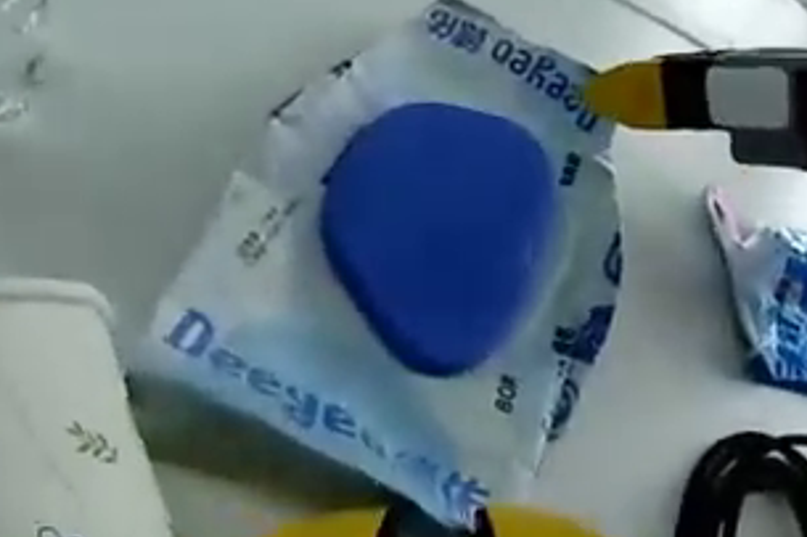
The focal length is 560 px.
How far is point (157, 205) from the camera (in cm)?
15.0
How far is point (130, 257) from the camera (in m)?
0.139
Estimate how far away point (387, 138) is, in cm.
17.6
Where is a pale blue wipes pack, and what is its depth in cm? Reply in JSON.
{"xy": [257, 329], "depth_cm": 13.3}
